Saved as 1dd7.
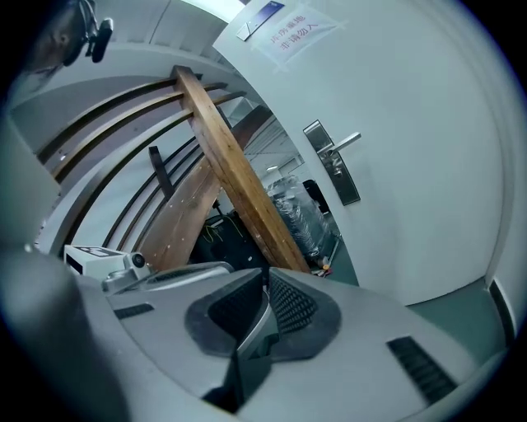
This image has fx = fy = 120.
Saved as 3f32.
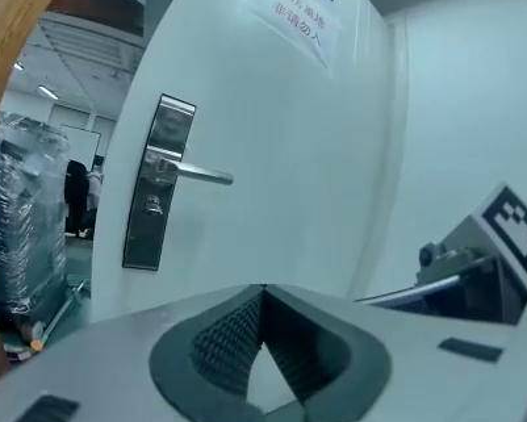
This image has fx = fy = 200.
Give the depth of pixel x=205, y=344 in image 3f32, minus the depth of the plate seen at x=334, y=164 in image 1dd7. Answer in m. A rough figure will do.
-0.34 m
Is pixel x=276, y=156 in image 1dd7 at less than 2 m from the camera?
nope
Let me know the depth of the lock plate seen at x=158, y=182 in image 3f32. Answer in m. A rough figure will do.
0.33 m
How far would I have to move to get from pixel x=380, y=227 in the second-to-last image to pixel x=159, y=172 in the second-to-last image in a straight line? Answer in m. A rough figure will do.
2.37 m
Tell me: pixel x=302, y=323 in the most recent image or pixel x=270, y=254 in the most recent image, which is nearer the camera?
pixel x=302, y=323 in the most recent image
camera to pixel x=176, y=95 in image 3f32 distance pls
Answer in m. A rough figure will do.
0.31 m
